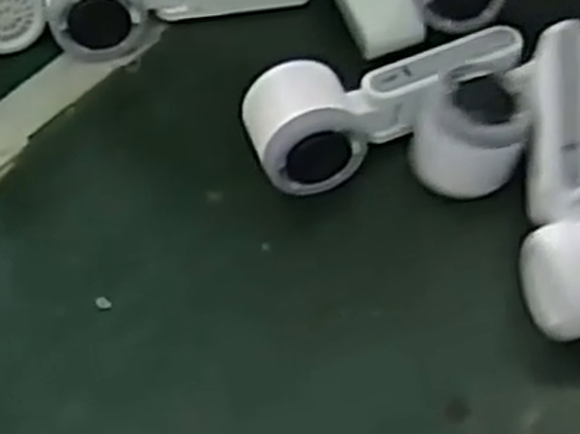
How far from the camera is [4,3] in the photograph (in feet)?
2.09

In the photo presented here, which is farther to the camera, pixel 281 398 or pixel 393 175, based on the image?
pixel 393 175

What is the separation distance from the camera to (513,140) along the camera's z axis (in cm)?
53.4

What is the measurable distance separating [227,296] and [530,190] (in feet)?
0.57

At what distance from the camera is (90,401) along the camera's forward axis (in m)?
0.51

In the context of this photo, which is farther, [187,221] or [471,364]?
[187,221]

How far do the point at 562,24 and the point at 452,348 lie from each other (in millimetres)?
183

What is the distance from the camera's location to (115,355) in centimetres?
52.4

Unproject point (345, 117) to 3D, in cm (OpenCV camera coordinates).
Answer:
(3.1, -5.4, 55.4)

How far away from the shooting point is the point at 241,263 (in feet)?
1.81

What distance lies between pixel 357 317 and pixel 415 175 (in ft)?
0.31

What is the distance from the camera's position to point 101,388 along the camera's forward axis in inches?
20.13

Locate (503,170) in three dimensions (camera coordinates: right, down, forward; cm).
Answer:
(11.7, -2.5, 54.8)

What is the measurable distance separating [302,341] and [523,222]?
0.14m

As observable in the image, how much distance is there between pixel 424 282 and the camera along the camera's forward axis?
0.54 m

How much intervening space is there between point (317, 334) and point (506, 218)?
0.12 meters

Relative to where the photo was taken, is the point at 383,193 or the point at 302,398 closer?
the point at 302,398

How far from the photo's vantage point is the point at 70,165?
1.971 ft

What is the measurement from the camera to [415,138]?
0.57 meters

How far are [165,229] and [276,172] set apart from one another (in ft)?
0.24

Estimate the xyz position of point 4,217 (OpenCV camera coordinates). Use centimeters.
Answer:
(-16.1, 0.1, 57.9)
